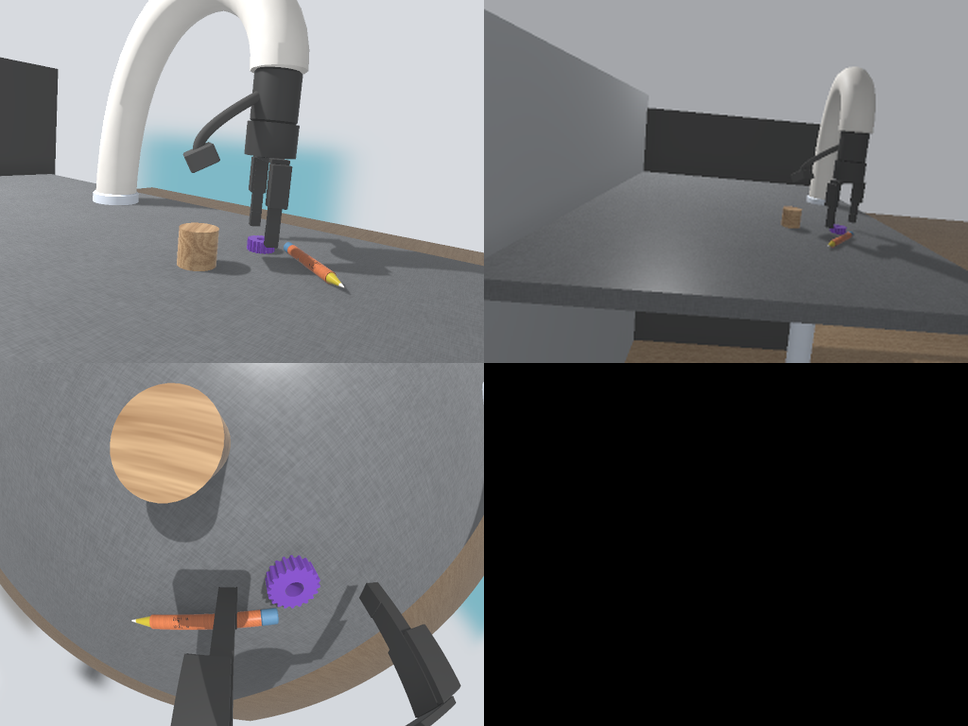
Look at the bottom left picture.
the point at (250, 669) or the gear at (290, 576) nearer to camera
The gear at (290, 576) sits closer.

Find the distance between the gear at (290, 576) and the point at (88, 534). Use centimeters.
Around 16.4 cm.

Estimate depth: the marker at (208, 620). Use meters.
Maybe 0.151 m.

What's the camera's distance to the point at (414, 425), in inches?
It's about 3.2 in away.

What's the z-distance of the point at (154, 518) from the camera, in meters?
Maybe 0.119 m.

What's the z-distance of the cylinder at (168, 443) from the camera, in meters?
0.058 m or so.

